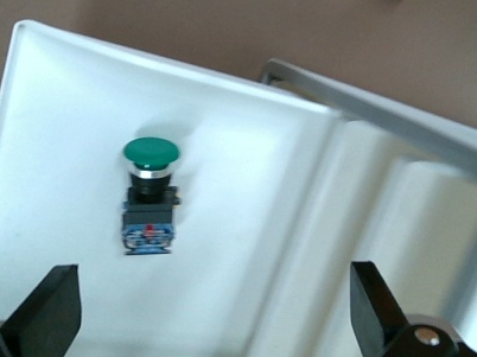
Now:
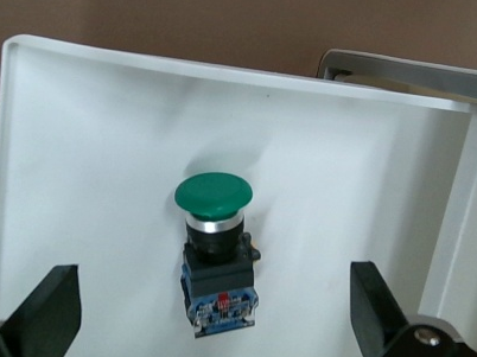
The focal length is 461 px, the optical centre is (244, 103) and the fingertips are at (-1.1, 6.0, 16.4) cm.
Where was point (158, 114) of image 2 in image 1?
[124, 90]
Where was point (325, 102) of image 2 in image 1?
[248, 99]
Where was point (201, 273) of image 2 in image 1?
[135, 207]
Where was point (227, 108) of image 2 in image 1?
[175, 93]
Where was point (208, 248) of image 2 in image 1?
[142, 190]
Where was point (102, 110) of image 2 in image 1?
[82, 82]
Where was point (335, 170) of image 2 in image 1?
[251, 150]
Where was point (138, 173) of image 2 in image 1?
[101, 130]
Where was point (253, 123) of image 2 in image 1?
[192, 106]
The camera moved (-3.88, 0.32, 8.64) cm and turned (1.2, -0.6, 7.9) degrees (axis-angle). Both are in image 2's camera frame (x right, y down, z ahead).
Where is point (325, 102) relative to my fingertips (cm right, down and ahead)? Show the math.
Same point in image 1: (248, 99)
Lens distortion: small
With the camera's turn undone = (248, 99) rotated by (-1.2, 0.6, -7.9) degrees = (253, 108)
Shift in x = 253 − 325 = -72 px
Pixels from centre = 253 − 244 = 9 px
Depth = (focal length × move right − pixels from centre × move ahead) ÷ shift = (461 × (-3.88) − 9 × 8.64) ÷ (-72) = (-1788.68 − 77.76) ÷ (-72) = -1866.44 ÷ (-72) = 25.9 cm
Right of the camera = (x − centre x) × depth ÷ focal length = (325 − 244) × 25.9 ÷ 461 = 4.6 cm
Down from the camera = (y − centre y) × depth ÷ focal length = (102 − 103) × 25.9 ÷ 461 = -0.1 cm
From the fingertips = (right, down, depth) − fingertips = (4.6, -0.1, 25.9) − (-1.1, 6.0, 16.4) = (5.7, -6.1, 9.5) cm
If I closed now, would that point be between the fingertips? no
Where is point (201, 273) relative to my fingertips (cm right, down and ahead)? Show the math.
Same point in image 1: (135, 207)
Lens distortion: small
With the camera's turn undone = (135, 207) rotated by (-1.2, 0.6, -7.9) degrees = (156, 231)
Shift in x = 156 − 201 = -45 px
Pixels from centre = 156 − 244 = -88 px
Depth = (focal length × move right − pixels from centre × move ahead) ÷ shift = (461 × (-3.88) − (-88) × 8.64) ÷ (-45) = (-1788.68 − (-760.32)) ÷ (-45) = -1028.36 ÷ (-45) = 22.9 cm
Right of the camera = (x − centre x) × depth ÷ focal length = (201 − 244) × 22.9 ÷ 461 = -2.1 cm
Down from the camera = (y − centre y) × depth ÷ focal length = (273 − 103) × 22.9 ÷ 461 = 8.4 cm
From the fingertips = (right, down, depth) − fingertips = (-2.1, 8.4, 22.9) − (-1.1, 6.0, 16.4) = (-1.0, 2.4, 6.5) cm
If I closed now, would that point be between the fingertips? no
